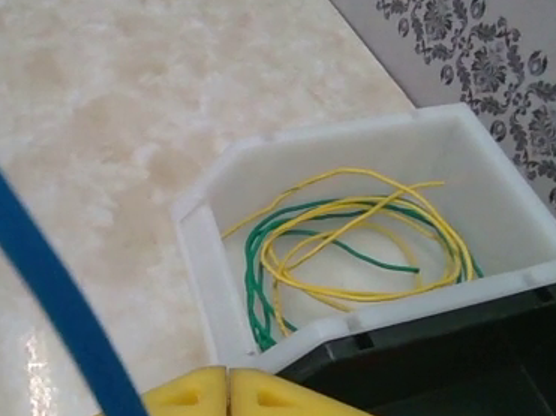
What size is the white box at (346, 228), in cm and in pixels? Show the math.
Actual span ≈ 18.4 cm
Edges: (190, 277), (520, 174)
Span in pixels = √((520 - 190)² + (277 - 174)²) = 346 px
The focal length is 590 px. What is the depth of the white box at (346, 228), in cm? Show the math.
Distance = focal length × actual span / span in pixels = 590 × 18.4 / 346 = 31.4 cm
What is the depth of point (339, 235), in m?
0.366
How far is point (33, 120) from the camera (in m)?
0.431
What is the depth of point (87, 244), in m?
0.363
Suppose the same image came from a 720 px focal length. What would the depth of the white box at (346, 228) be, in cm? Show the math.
Distance = focal length × actual span / span in pixels = 720 × 18.4 / 346 = 38.3 cm
